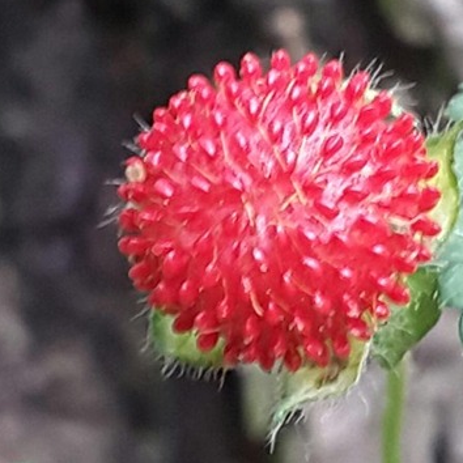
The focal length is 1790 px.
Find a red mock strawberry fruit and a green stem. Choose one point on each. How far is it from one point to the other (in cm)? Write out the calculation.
Red mock strawberry fruit: at (279, 211), depth ≈ 6.1 cm
Green stem: at (391, 462), depth ≈ 7.7 cm
Gap across the image ≈ 1.2 cm
Depth gap = 7.7 − 6.1 = 1.6 cm
Distance = √(gap across the image² + depth gap²) = √(1.2² + 1.6²) = 2.0 cm
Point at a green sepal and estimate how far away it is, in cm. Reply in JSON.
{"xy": [428, 275], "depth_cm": 6.4}
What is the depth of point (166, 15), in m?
0.10
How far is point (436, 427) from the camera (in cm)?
10.2
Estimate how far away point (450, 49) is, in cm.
9.9
